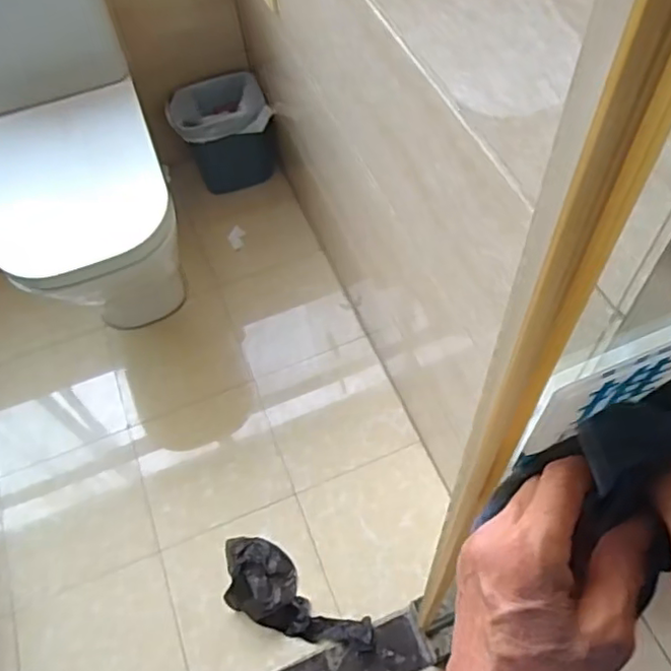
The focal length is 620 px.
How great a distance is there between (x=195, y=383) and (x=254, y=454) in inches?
9.78

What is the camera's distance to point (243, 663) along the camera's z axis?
46.14 inches

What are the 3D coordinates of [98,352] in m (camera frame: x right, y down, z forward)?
(-0.601, 0.044, 1.590)

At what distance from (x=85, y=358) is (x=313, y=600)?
827 millimetres

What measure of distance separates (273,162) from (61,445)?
0.91 metres

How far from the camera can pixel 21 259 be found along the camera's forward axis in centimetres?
113.8

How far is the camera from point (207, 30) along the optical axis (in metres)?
1.60

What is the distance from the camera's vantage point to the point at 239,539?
129.2 centimetres

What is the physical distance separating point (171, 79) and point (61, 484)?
1.05 metres

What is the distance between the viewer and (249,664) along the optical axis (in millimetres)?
1169

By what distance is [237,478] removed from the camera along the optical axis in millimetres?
1381

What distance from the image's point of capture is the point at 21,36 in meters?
1.18

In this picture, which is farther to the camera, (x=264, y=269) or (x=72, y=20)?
(x=264, y=269)

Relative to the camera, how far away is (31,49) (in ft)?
3.94

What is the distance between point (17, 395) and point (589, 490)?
1.53 m

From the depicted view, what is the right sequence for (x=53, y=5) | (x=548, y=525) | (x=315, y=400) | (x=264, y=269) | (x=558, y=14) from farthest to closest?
(x=264, y=269) → (x=315, y=400) → (x=53, y=5) → (x=558, y=14) → (x=548, y=525)

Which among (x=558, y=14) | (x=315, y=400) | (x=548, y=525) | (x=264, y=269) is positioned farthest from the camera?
(x=264, y=269)

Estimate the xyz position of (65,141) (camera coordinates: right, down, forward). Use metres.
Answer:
(-0.519, -0.373, 1.203)

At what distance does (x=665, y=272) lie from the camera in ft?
1.04

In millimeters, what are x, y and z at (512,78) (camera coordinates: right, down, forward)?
(141, -205, 489)

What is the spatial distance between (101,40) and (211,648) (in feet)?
4.00

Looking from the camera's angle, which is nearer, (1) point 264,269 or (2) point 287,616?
(2) point 287,616

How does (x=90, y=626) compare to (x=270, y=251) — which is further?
(x=270, y=251)
